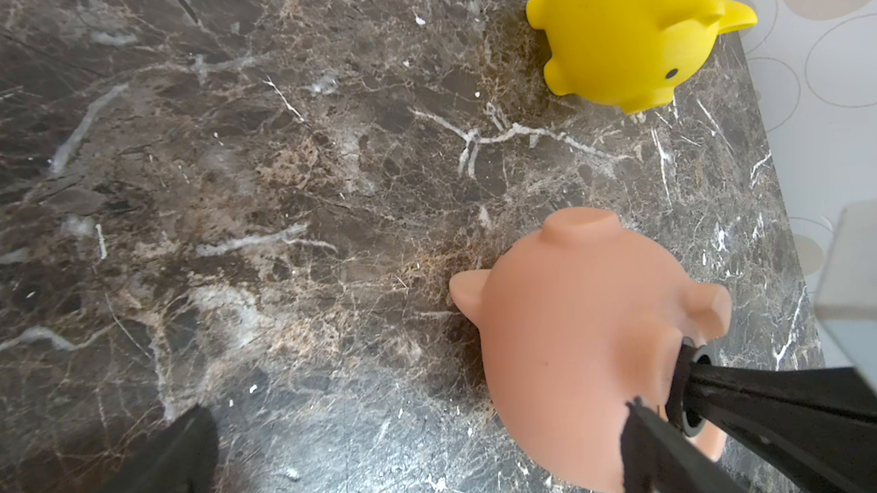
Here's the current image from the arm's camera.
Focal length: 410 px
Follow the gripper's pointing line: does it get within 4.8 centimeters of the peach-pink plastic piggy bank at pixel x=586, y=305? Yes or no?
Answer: no
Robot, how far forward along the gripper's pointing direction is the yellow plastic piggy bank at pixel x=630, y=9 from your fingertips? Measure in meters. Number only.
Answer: 0.207
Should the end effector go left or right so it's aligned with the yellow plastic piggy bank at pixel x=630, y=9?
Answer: right
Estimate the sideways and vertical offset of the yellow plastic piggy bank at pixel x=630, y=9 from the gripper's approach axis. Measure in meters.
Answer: right 0.130, up 0.073
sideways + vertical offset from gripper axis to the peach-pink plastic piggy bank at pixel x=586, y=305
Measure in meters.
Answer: right 0.069, down 0.022
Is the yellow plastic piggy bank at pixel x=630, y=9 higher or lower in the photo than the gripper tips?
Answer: higher
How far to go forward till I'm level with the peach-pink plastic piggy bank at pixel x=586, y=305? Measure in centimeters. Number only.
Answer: 6.7
